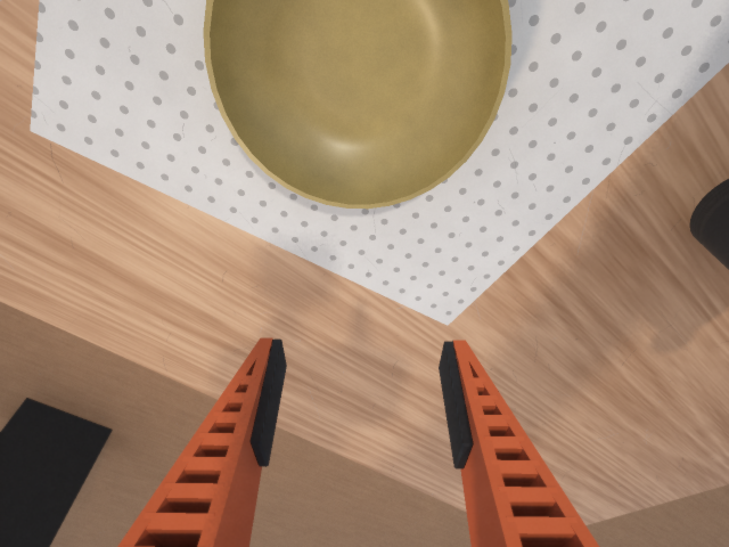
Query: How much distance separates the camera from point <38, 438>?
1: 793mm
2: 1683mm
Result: 2
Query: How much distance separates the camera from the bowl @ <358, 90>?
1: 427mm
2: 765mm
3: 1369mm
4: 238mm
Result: 4
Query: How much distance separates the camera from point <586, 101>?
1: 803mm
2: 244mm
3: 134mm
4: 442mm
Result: 2
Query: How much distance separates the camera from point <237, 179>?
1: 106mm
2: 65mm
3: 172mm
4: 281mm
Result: 4
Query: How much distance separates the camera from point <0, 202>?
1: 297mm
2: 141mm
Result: 1
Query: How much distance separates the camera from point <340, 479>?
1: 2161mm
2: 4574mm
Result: 1
